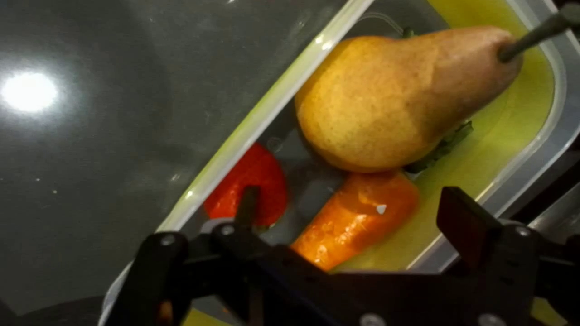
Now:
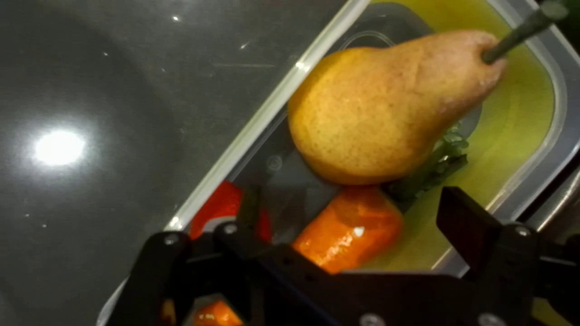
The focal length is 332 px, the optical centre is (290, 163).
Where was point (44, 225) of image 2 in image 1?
[54, 191]
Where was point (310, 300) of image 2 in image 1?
on the gripper
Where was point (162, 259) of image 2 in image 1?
on the gripper
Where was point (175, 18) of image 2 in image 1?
out of view
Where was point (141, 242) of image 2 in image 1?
[152, 217]
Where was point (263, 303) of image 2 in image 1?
on the gripper
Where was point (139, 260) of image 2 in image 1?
on the gripper
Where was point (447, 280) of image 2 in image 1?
on the gripper
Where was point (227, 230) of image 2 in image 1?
on the gripper
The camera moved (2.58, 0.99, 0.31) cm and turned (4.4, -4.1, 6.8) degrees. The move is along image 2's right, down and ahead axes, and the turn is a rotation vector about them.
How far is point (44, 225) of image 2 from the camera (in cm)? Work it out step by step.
Same point in image 1: (54, 191)
Lens distortion: small
With the camera's turn undone = (54, 191) rotated by (-4.4, 4.1, -6.8) degrees = (92, 241)
Shift in x = 92 - 44 = 48 px
Pixels from centre = 92 - 290 = -198 px
Depth = (focal length · move right - pixels from centre · move ahead) / shift = (332 · 2.58 - (-198) · 0.31) / 48 = (856.56 - (-61.38)) / 48 = 917.94 / 48 = 19.1 cm
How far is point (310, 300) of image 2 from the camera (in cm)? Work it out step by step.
Same point in image 1: it moves with the camera, so can't triangulate
Depth by eye ≈ 7.7 cm
